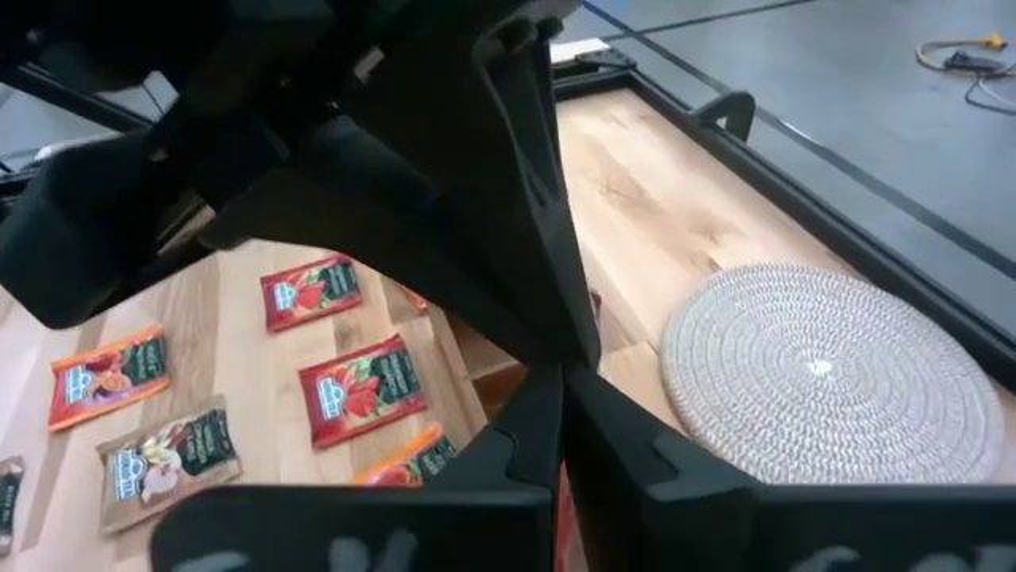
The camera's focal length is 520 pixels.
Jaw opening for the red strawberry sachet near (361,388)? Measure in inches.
2.9
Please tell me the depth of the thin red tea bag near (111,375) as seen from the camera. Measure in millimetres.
370
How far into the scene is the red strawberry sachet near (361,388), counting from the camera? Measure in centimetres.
35.0
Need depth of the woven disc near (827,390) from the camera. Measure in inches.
12.8
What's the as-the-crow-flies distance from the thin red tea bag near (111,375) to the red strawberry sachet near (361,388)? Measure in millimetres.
189
